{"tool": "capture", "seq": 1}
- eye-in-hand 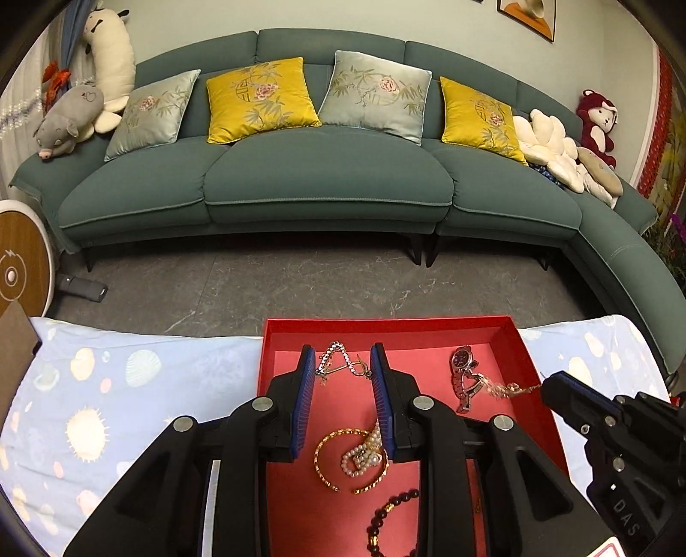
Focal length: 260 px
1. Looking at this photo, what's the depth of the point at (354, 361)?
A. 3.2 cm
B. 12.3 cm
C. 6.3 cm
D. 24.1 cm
D
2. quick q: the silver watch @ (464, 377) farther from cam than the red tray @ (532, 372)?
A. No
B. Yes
B
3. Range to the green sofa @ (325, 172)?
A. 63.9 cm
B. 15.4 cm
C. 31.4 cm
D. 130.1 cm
A
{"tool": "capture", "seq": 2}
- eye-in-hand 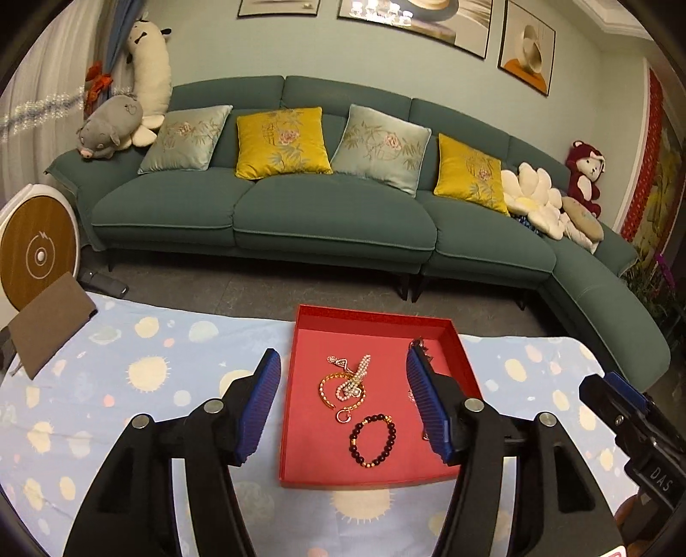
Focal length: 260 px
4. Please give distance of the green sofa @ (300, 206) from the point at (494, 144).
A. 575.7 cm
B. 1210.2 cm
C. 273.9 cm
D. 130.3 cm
D
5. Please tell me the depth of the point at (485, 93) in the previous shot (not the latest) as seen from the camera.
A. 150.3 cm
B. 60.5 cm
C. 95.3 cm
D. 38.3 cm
C
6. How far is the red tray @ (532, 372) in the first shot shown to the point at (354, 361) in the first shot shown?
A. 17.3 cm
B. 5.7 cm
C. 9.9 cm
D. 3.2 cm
A
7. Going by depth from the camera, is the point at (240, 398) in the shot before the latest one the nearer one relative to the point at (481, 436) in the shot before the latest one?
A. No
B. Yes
A
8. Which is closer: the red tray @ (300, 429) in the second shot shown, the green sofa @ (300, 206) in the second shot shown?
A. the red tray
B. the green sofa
A
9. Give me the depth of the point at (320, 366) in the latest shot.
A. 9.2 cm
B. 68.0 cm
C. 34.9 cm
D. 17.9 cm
C
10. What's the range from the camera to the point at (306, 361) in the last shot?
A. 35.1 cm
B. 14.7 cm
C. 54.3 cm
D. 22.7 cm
A
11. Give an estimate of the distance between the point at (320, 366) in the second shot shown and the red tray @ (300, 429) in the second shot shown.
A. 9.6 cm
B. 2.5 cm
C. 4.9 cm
A
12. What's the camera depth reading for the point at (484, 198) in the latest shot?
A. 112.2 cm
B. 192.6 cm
A
